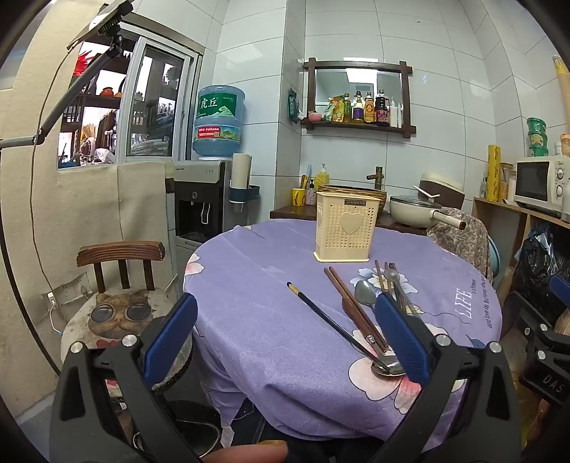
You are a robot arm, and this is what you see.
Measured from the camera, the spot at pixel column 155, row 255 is 473 mm away.
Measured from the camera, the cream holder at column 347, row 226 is 474 mm away.
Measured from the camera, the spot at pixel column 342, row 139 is 1334 mm away.
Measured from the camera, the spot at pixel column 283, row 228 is 739 mm away.
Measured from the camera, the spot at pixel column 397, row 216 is 946 mm away.
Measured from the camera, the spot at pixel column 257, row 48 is 983 mm away.
